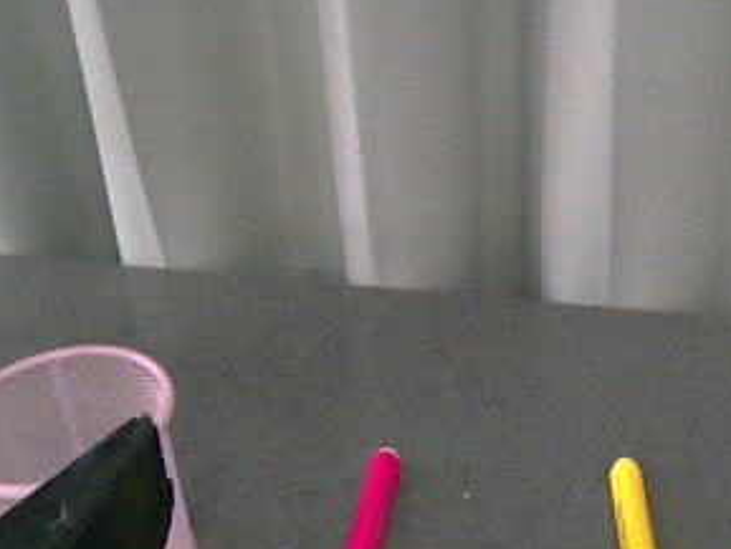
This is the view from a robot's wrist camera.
Which sits in front relative to the camera, pixel 297,489 or pixel 142,13? Tell me briefly. Answer: Going with pixel 297,489.
Camera distance of pixel 72,456? Tell me briefly. Answer: Roughly 476 millimetres from the viewpoint.
How much more remote from the camera is pixel 706,302 than pixel 299,519? Tell me briefly. Answer: Roughly 145 millimetres.
Checking: how far is pixel 446,67 from my camera right now? Answer in a sentence. Answer: I'd estimate 610 millimetres.
